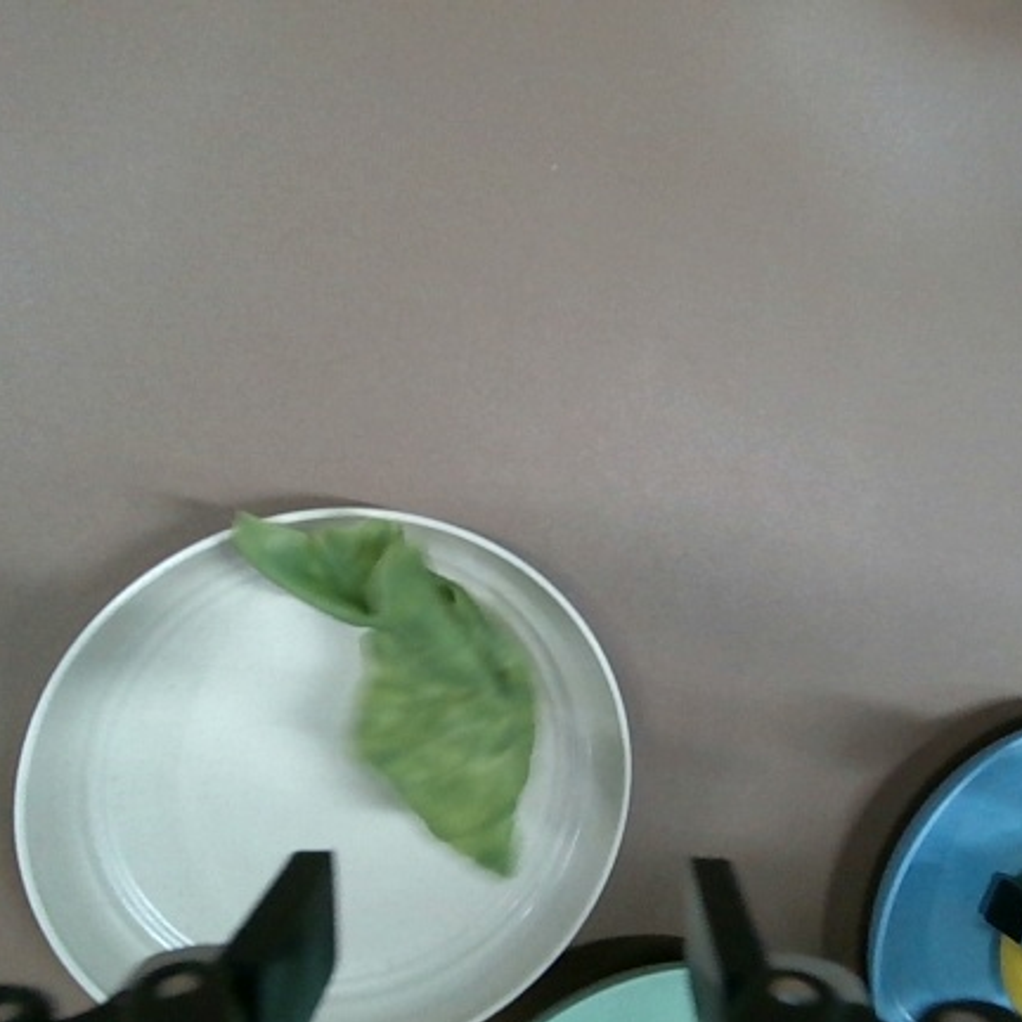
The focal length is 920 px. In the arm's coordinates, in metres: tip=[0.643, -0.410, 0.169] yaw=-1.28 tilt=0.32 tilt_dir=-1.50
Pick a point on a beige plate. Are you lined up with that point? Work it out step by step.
Beige plate: at (162, 807)
Where the gripper would land: (401, 703)
Gap right in the image ≈ -0.078 m
Gap up in the image ≈ -0.033 m
Image right, in the arm's axes = (cos(yaw), sin(yaw)) = (cos(-1.28), sin(-1.28)) = (0.287, -0.958)
Image up, in the arm's axes = (-sin(yaw), cos(yaw)) = (0.958, 0.287)
Move = gap right × image right + gap up × image up = -0.078 × (0.287, -0.958) + (-0.033) × (0.958, 0.287) = (-0.054, 0.065) m
Target = tip + move = (0.643, -0.410) + (-0.054, 0.065) = (0.589, -0.345) m
Length of the move = √((-0.054)² + 0.065²) = 0.085 m
Lined up (within 0.02 m)? 0.085 ≥ 0.02, so no
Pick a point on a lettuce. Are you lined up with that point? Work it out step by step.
Lettuce: at (431, 699)
Where the gripper would land: (401, 703)
Gap right in the image ≈ 0.010 m
Gap up in the image ≈ 0.001 m
Image right, in the arm's axes = (cos(yaw), sin(yaw)) = (cos(-1.28), sin(-1.28)) = (0.287, -0.958)
Image up, in the arm's axes = (-sin(yaw), cos(yaw)) = (0.958, 0.287)
Move = gap right × image right + gap up × image up = 0.010 × (0.287, -0.958) + 0.001 × (0.958, 0.287) = (0.004, -0.009) m
Target = tip + move = (0.643, -0.410) + (0.004, -0.009) = (0.647, -0.419) m
Length of the move = √(0.004² + (-0.009)²) = 0.010 m
Lined up (within 0.02 m)? 0.010 < 0.02, so yes
